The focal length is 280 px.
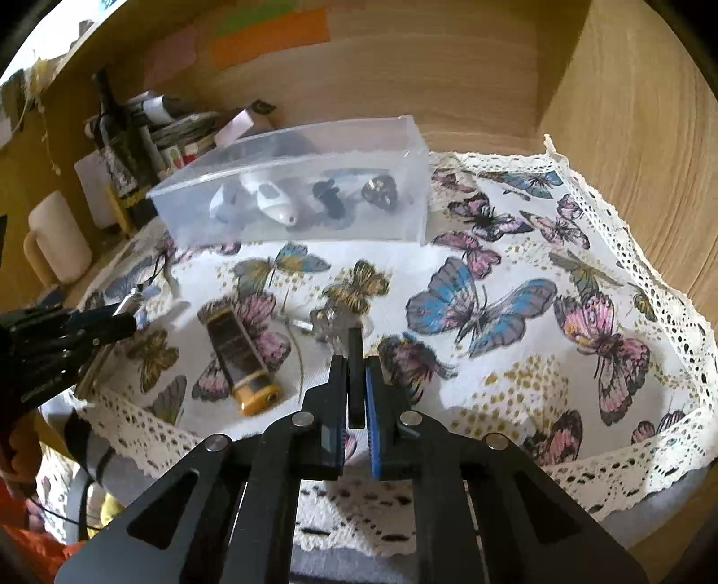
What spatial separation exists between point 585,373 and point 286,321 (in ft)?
0.591

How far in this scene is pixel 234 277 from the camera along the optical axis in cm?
20.4

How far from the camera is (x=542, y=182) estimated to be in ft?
0.865

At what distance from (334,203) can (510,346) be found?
0.153 metres

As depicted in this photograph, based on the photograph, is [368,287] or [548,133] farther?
[548,133]

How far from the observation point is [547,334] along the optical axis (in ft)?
0.381

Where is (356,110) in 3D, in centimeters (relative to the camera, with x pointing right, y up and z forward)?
(0.6, 28.8, 35.5)

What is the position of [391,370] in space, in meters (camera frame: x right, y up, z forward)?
(0.020, -0.036, 0.135)

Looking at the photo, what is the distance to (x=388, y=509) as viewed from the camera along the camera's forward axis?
82 mm

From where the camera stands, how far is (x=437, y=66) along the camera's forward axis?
280 mm

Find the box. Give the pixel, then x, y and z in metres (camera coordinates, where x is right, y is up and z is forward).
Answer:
[292, 198], at (-0.046, 0.076, 0.198)

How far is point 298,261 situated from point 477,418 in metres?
0.163

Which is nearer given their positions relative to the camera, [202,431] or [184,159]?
[202,431]

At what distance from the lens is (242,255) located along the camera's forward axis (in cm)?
22.5

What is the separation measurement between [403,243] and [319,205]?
0.070 m

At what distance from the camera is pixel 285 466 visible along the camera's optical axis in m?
0.059

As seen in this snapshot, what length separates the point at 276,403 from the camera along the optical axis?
128 millimetres

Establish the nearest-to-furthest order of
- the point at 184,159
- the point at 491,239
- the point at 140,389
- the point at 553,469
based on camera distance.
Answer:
the point at 553,469, the point at 140,389, the point at 491,239, the point at 184,159
